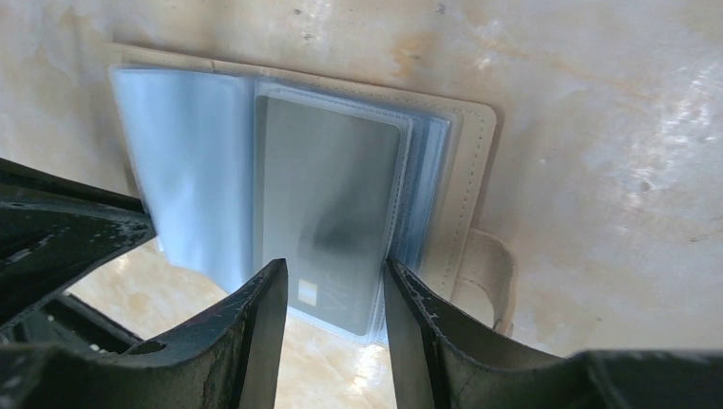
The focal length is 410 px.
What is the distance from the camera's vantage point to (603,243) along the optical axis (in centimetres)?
12.7

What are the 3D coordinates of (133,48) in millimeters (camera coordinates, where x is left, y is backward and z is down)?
(96, -169, -66)

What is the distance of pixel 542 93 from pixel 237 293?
0.10 m

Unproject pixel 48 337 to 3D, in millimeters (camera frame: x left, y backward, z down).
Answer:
(241, -303, 102)

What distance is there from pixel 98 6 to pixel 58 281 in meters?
0.12

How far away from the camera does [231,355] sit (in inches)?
2.81

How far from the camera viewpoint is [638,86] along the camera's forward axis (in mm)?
110

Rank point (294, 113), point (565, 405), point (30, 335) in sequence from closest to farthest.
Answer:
point (565, 405) < point (294, 113) < point (30, 335)

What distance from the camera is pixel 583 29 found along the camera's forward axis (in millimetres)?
109

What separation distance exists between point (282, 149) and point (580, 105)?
0.10 meters

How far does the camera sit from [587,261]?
0.13 meters

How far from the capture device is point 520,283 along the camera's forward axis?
0.14 meters

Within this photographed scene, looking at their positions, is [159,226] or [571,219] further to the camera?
[159,226]

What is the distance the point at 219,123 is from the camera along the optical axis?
0.513 ft

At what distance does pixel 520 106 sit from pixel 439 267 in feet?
0.20

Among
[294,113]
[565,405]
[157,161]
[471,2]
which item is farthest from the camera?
[157,161]

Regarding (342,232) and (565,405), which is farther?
(342,232)

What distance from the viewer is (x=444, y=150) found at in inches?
5.29

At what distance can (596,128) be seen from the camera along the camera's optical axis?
0.12 metres

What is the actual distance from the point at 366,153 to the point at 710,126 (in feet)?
0.31

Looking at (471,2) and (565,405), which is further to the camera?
(471,2)

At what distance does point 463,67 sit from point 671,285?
0.09 meters

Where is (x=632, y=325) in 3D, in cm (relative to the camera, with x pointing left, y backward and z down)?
(-8.6, -13.2, 3.8)
